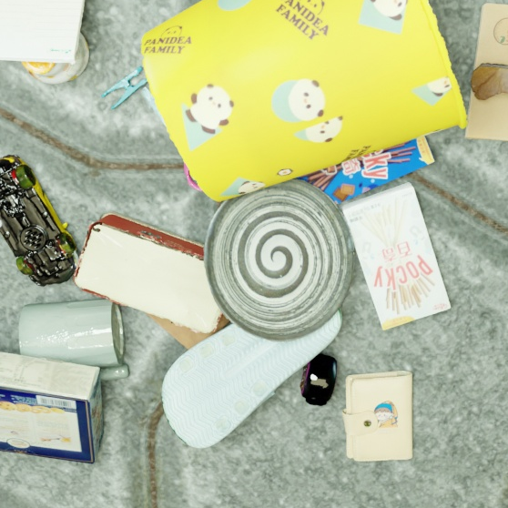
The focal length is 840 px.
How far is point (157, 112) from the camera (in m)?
0.919
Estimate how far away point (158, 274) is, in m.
0.888
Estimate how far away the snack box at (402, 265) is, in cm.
96.7
